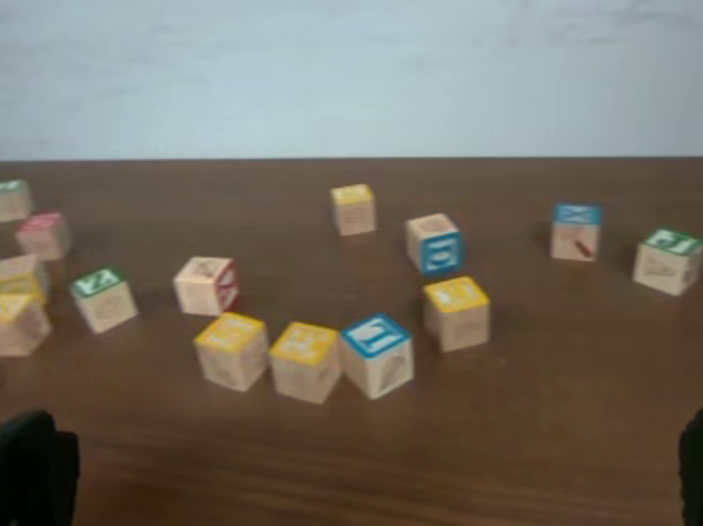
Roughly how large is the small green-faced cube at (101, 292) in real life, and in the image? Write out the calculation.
Actual span ≈ 3.9 cm
Edge pixels: (92, 274), (117, 323)
Apparent span = √((117 − 92)² + (323 − 274)²) = 55 px
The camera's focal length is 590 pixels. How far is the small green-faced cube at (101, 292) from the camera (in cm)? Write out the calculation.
Distance from the camera = focal length × actual span / apparent span = 590 × 3.9 / 55 = 41.8 cm
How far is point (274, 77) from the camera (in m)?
0.627
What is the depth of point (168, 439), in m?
0.326
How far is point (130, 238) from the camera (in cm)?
54.0
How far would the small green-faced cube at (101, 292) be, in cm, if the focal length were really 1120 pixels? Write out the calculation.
Distance from the camera = focal length × actual span / apparent span = 1120 × 3.9 / 55 = 79.4 cm
